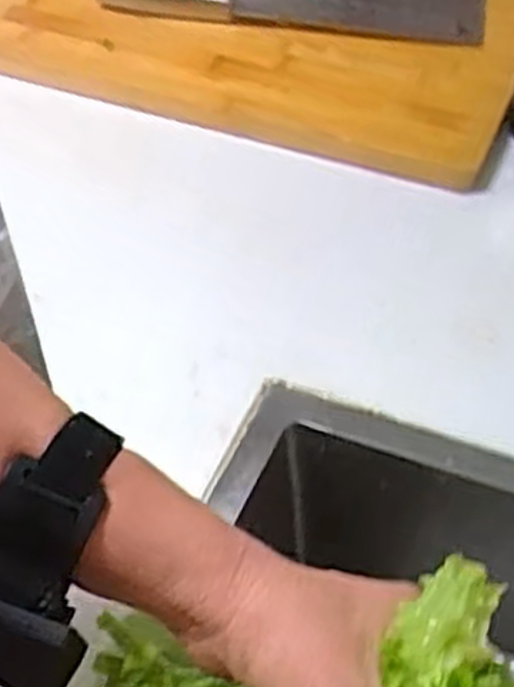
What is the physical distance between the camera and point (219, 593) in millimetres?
338

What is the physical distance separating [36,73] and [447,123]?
34.1cm

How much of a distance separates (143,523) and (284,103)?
0.488m

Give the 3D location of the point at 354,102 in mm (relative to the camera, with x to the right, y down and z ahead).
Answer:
(78, -188, 755)

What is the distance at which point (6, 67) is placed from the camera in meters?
0.824

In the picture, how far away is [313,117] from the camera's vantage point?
74.9cm

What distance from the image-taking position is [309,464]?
60.1cm

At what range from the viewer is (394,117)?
0.742 m

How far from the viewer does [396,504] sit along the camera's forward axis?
60.3cm

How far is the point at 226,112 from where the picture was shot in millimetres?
770

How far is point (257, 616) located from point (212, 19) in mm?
612

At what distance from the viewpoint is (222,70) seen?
2.619 ft

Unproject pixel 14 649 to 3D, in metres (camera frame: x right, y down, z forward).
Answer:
(-0.088, 0.111, 0.347)

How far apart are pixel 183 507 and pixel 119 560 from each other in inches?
1.18

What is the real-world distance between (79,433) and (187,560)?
0.202ft

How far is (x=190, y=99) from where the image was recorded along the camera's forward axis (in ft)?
2.542

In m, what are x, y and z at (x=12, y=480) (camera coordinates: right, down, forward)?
(-0.085, 0.049, 0.339)

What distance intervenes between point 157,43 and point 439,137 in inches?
10.18
